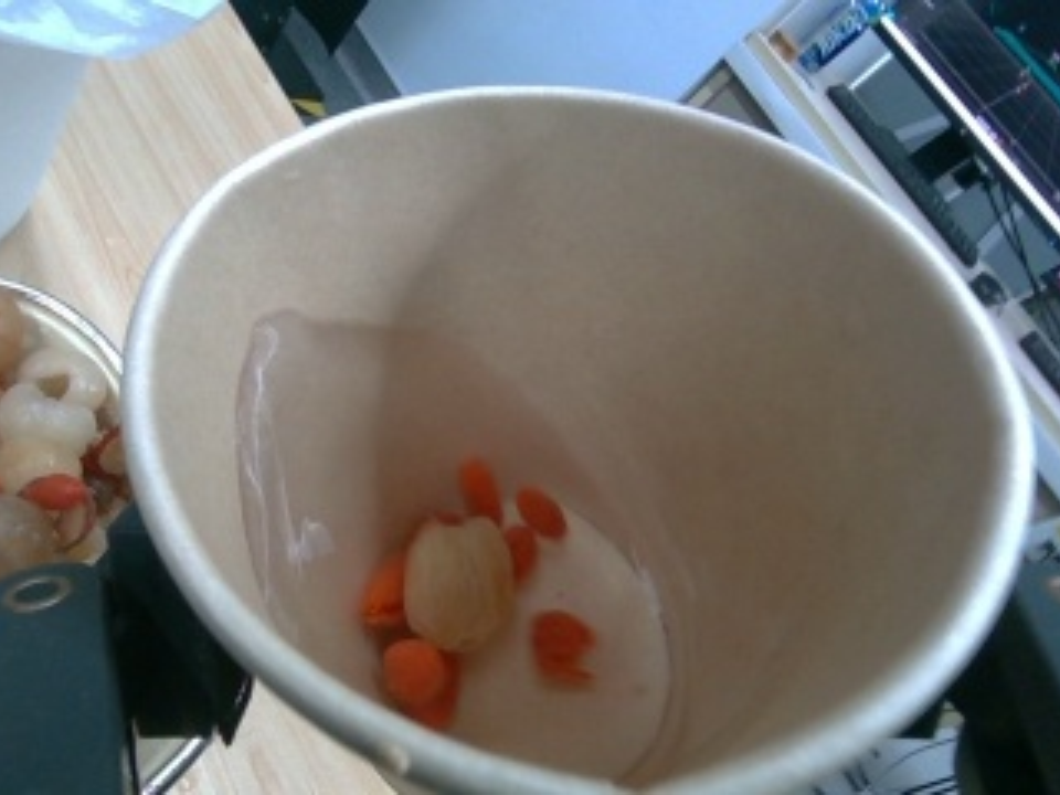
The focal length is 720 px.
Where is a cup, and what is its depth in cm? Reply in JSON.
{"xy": [677, 329], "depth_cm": 11.6}
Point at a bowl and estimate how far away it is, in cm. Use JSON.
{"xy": [64, 316], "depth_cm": 19.5}
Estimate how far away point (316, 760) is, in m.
0.30
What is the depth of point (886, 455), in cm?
8.2
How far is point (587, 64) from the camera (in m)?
1.45
